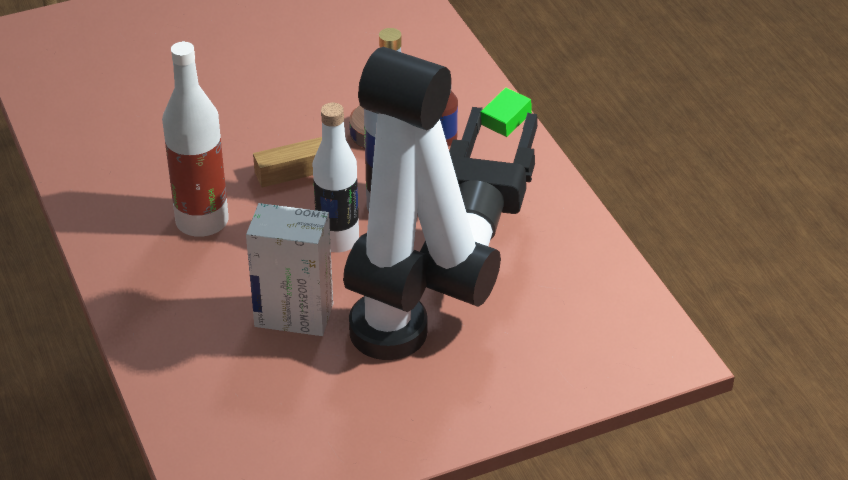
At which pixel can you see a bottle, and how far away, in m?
[194,151], 2.377 m

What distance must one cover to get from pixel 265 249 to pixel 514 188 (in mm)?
348

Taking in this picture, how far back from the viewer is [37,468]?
3.099 m

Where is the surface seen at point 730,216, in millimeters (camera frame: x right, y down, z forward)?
(627, -48, 3589)

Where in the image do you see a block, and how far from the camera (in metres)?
(285, 162), 2.545 metres

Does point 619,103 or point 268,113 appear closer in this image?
point 268,113

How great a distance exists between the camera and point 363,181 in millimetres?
2571

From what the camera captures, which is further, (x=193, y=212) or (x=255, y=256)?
(x=193, y=212)

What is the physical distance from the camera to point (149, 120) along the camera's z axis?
2675mm

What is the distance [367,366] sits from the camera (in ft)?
7.540

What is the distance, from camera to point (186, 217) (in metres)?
2.463

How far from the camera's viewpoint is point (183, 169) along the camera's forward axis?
240.0 centimetres

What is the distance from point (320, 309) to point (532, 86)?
5.590 feet

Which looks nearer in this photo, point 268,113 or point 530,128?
point 530,128

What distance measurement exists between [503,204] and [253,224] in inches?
13.61

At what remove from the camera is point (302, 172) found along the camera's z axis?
2570 mm

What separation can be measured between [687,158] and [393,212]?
166.2cm

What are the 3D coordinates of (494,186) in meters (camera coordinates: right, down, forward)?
(0.094, -0.072, 2.351)

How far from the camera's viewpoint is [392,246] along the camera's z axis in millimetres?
2207
